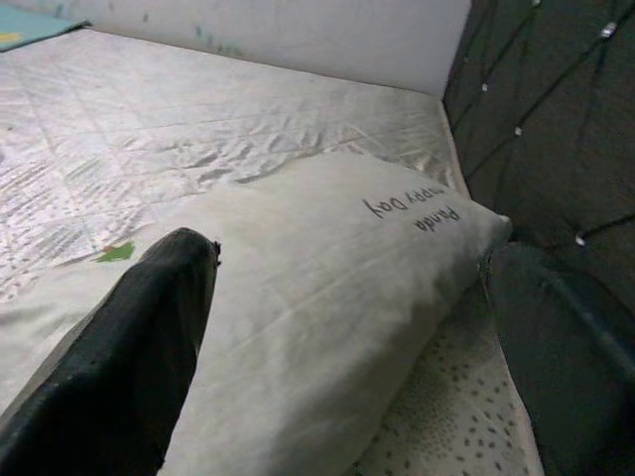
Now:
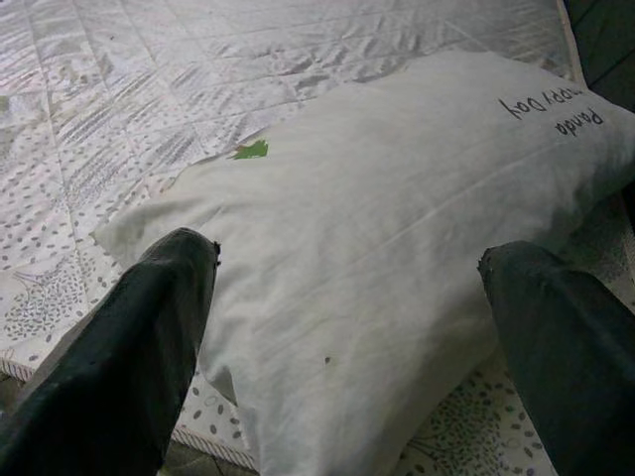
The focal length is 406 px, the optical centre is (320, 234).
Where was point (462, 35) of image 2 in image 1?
[360, 133]
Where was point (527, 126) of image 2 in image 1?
[388, 224]
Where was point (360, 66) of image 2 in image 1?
[263, 161]
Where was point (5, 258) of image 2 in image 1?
out of view
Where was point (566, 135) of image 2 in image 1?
[424, 231]
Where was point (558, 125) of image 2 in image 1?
[417, 222]
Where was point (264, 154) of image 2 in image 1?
[128, 256]
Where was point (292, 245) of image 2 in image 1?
hidden
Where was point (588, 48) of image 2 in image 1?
[463, 148]
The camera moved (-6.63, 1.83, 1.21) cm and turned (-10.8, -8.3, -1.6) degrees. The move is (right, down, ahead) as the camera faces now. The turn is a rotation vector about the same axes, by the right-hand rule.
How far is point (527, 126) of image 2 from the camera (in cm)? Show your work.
In image 1: (388, 224)
Lens distortion: small
Corrected for the turn = (388, 224) rotated by (10.8, 8.3, 1.6) degrees = (454, 147)
Parallax in x = 454 − 527 = -73 px
Pixels from centre = 454 − 320 = 134 px
Depth = (focal length × move right − pixels from centre × move ahead) / parallax = (406 × (-6.63) − 134 × 1.21) / (-73) = (-2691.78 − 162.14) / (-73) = -2853.92 / (-73) = 39.1 cm
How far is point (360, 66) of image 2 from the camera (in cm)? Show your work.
In image 1: (263, 161)
Lens distortion: small
Corrected for the turn = (263, 161) rotated by (10.8, 8.3, 1.6) degrees = (324, 78)
Parallax in x = 324 − 360 = -36 px
Pixels from centre = 324 − 320 = 4 px
Depth = (focal length × move right − pixels from centre × move ahead) / parallax = (406 × (-6.63) − 4 × 1.21) / (-36) = (-2691.78 − 4.84) / (-36) = -2696.62 / (-36) = 74.9 cm
